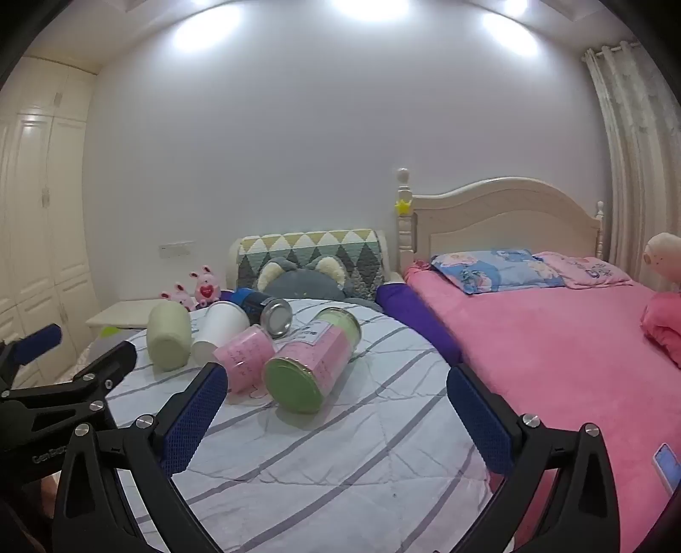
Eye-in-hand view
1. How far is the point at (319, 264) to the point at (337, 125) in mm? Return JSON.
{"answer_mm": 725}
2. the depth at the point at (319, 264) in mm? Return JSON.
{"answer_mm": 1053}
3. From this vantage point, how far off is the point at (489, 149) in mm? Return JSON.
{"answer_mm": 1123}
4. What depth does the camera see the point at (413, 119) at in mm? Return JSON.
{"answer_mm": 1097}
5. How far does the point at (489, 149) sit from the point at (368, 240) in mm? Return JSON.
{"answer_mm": 904}
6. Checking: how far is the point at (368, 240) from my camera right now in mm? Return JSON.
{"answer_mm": 1161}
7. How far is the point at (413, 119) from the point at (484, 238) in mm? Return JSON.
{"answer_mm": 738}
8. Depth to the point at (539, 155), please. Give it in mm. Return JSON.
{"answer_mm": 1105}
